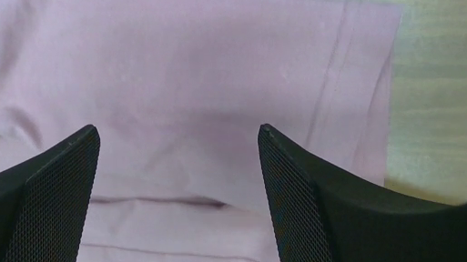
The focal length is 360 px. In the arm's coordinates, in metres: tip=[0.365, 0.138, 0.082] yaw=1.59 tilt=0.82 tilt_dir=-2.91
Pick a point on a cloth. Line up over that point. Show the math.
Cloth: pixel (188, 75)
Spot straight below the gripper: (205, 110)
Offset right in the image ≈ -0.010 m
Offset up in the image ≈ 0.021 m
Image right, in the arm's axes = (cos(yaw), sin(yaw)) = (cos(1.59), sin(1.59)) = (-0.019, 1.000)
Image up, in the arm's axes = (-sin(yaw), cos(yaw)) = (-1.000, -0.019)
Move = offset right × image right + offset up × image up = -0.010 × (-0.019, 1.000) + 0.021 × (-1.000, -0.019) = (-0.021, -0.010) m
Goal = tip + move = (0.365, 0.138) + (-0.021, -0.010) = (0.344, 0.128) m
Length of the move = √((-0.021)² + (-0.010)²) = 0.023 m
Lined up before moving (within 0.02 m)? 0.023 ≥ 0.02, so no
